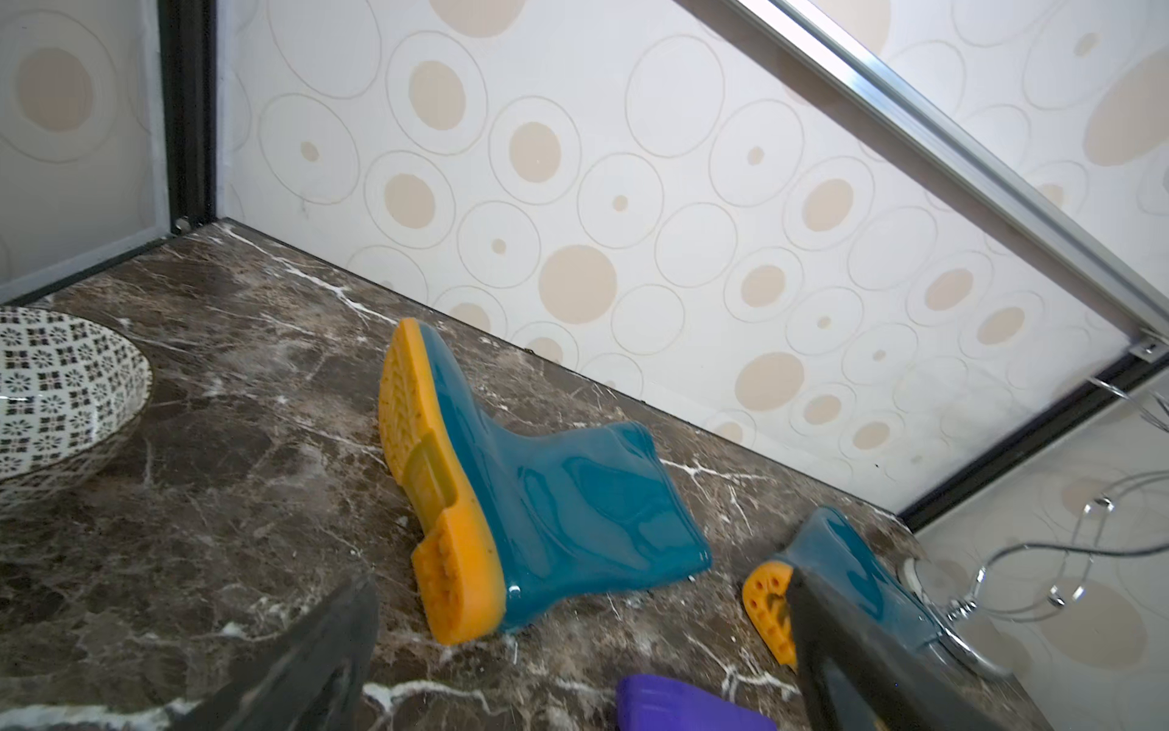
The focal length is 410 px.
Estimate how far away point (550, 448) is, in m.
0.369
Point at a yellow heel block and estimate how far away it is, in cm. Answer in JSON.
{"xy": [456, 559], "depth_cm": 24.2}
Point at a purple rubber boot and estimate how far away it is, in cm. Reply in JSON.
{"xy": [659, 704], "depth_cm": 25.8}
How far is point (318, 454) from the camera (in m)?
0.311
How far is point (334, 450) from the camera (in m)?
0.319
